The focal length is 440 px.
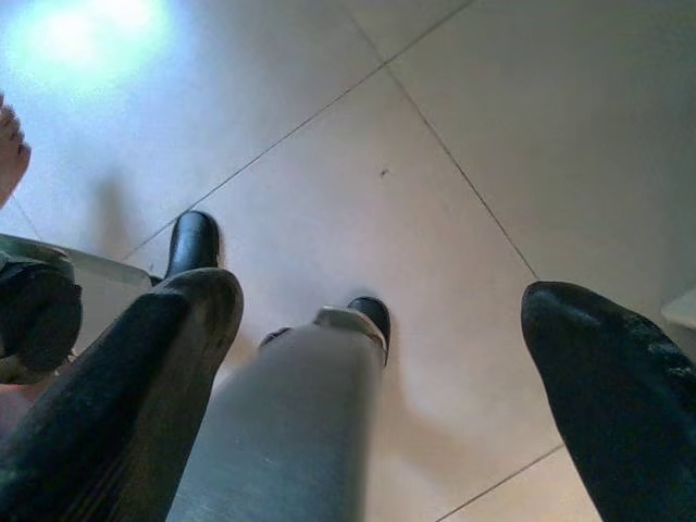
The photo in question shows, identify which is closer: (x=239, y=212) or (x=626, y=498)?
(x=626, y=498)

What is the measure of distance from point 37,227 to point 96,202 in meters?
0.10

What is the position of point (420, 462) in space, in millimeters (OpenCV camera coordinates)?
(101, 292, 620)

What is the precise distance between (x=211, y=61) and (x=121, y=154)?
18.9 centimetres

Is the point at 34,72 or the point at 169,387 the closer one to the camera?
the point at 169,387

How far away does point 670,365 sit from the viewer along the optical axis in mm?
63

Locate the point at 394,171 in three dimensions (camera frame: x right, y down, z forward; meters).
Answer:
(0.062, -0.115, 0.602)

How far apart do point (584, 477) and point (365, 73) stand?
59.8cm

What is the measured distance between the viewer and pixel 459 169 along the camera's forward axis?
0.60 m

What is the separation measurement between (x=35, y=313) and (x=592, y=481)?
0.33 metres

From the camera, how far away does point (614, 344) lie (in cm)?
6.9

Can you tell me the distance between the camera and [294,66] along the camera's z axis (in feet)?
2.00

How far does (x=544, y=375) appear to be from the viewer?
0.09 m

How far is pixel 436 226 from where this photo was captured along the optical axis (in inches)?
23.63

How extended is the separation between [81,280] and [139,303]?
1.170ft

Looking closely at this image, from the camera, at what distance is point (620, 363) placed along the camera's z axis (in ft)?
0.22

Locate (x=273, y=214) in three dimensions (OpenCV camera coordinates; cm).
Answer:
(-10.6, -5.8, 61.9)

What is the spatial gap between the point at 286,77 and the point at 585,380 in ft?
2.01

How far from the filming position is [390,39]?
595mm

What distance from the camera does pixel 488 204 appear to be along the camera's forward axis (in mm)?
594

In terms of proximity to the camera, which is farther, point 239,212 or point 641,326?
point 239,212
